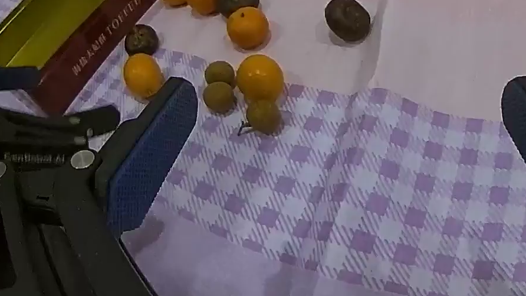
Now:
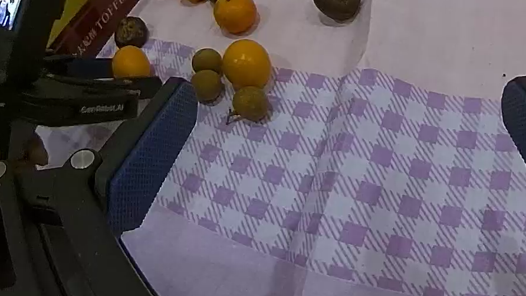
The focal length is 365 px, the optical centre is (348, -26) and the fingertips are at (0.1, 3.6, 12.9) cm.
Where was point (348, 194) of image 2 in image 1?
[358, 204]
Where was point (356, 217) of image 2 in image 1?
[365, 225]
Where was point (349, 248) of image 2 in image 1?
[359, 254]
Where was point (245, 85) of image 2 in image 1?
[258, 99]
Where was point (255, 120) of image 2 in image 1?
[267, 132]
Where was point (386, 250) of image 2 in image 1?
[393, 257]
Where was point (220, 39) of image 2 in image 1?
[232, 53]
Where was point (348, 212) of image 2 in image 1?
[358, 221]
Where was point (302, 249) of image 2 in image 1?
[312, 255]
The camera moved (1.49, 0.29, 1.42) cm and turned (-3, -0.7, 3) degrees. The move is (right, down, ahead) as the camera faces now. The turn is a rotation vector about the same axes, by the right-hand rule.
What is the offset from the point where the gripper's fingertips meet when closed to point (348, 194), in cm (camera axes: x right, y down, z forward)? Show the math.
Same point in image 1: (358, 204)
Lens distortion: too large to triangulate
Estimated depth ≈ 17.4 cm
Right of the camera ≈ 0.0 cm
Down from the camera ≈ 12.0 cm
From the fingertips = (right, down, depth) - fingertips = (0.0, 12.0, 17.4) - (0.1, 3.6, 12.9) = (-0.1, 8.4, 4.5) cm
Is that point where the fingertips would close? no
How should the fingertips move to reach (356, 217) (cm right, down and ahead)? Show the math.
Same point in image 1: (365, 225)
Lens distortion: too large to triangulate
Estimated depth ≈ 16.4 cm
Right of the camera ≈ 0.4 cm
Down from the camera ≈ 13.0 cm
From the fingertips = (right, down, depth) - fingertips = (0.4, 13.0, 16.4) - (0.1, 3.6, 12.9) = (0.3, 9.4, 3.5) cm
Is that point where the fingertips would close? no
